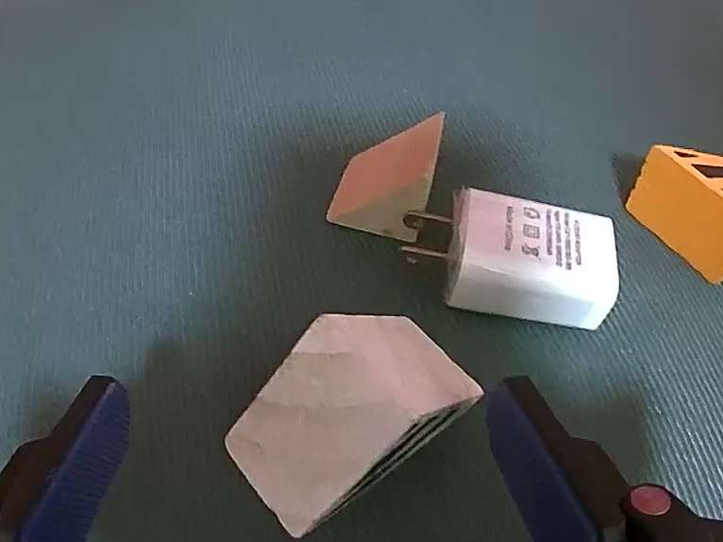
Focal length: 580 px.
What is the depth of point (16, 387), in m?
0.14
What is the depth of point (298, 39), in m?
0.25
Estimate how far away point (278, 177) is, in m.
0.19
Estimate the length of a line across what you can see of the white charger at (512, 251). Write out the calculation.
True span ≈ 3.1 cm
Edges: (500, 315), (522, 200)
Apparent span = √((522 − 500)² + (315 − 200)²) = 117 px
